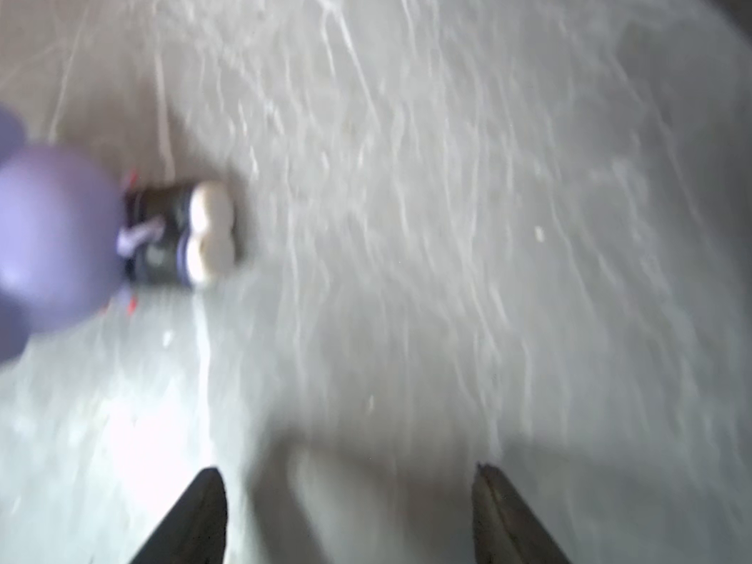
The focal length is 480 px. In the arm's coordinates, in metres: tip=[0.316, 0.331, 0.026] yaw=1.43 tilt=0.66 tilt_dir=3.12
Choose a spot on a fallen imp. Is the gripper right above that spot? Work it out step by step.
Fallen imp: pixel (27, 240)
Going straight down, the gripper lands at: (347, 473)
Offset right in the picture ~ -0.053 m
Offset up in the picture ~ 0.044 m
Picture right, in the arm's axes = (cos(yaw), sin(yaw)) = (cos(1.43), sin(1.43)) = (0.140, 0.990)
Picture up, in the arm's axes = (-sin(yaw), cos(yaw)) = (-0.990, 0.140)
Move = offset right * picture right + offset up * picture up = -0.053 * (0.140, 0.990) + 0.044 * (-0.990, 0.140) = (-0.051, -0.046) m
New position = tip + move = (0.316, 0.331) + (-0.051, -0.046) = (0.265, 0.285) m
Distance to move = sqrt((-0.051)**2 + (-0.046)**2) = 0.069 m
Lined up (within 0.02 m)? 0.069 >= 0.02, so no
